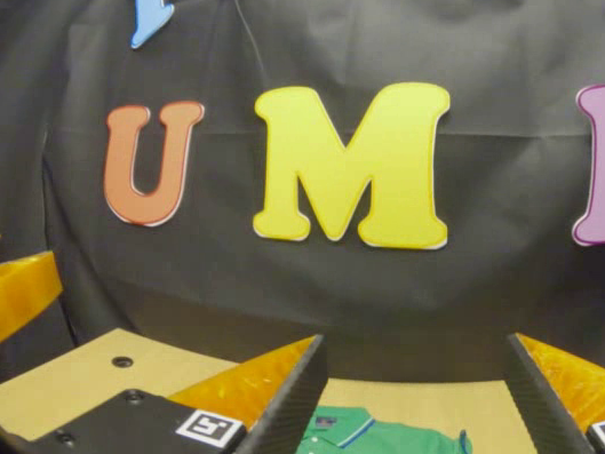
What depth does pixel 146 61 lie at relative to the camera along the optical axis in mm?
761

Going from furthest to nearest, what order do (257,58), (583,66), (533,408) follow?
1. (257,58)
2. (583,66)
3. (533,408)

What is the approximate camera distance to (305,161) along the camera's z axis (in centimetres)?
62.4

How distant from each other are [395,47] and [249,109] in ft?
0.987

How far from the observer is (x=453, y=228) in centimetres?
55.1

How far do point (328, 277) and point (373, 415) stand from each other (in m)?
0.303

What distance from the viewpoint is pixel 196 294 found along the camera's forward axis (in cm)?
72.5

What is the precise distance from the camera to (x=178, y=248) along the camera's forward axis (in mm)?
724

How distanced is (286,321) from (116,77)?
77.9 cm

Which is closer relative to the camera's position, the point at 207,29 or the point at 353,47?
the point at 353,47

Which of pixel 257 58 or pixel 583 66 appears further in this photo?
pixel 257 58

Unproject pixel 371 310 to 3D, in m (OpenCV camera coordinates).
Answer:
(0.111, 0.166, 0.616)

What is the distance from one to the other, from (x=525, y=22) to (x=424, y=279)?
583 millimetres

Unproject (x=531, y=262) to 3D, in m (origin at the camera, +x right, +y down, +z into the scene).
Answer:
(0.366, 0.077, 0.513)

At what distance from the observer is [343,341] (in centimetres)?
65.4

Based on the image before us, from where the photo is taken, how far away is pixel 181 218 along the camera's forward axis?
716 millimetres

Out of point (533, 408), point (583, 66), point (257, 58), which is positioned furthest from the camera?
point (257, 58)

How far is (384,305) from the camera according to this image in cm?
60.6

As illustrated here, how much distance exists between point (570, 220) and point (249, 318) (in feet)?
2.021

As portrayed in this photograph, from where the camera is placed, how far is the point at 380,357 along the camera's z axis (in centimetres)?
64.9

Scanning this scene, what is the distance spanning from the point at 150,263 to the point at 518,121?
79.0 centimetres

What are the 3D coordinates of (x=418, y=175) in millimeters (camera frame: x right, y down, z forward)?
(184, -93, 560)
